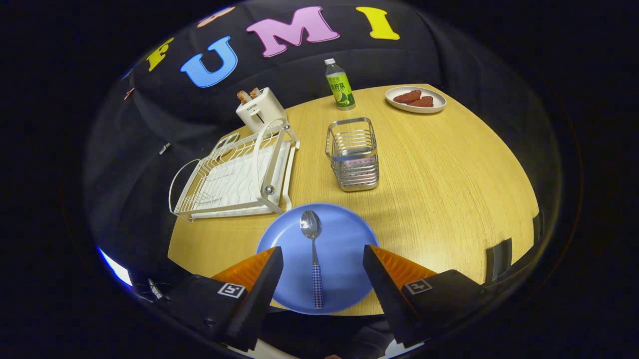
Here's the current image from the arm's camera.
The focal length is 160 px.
real distance the spot at pixel (284, 87) to the spoon seen at (313, 254)	77 cm
real distance the blue plate seen at (344, 249) to the bottle seen at (339, 84)	48 cm
real distance the spot at pixel (251, 115) to the toaster seen at (260, 109)	4 cm
real distance the white dish rack seen at (235, 174) to the wooden tabletop seen at (449, 174)	54 cm
real distance the spot at pixel (362, 186) to the spot at pixel (426, 227)	13 cm
real distance the spot at pixel (186, 195) to the spot at pixel (394, 195)	77 cm
depth order the toaster seen at (260, 109) vs the spoon seen at (313, 254) - farther	the toaster
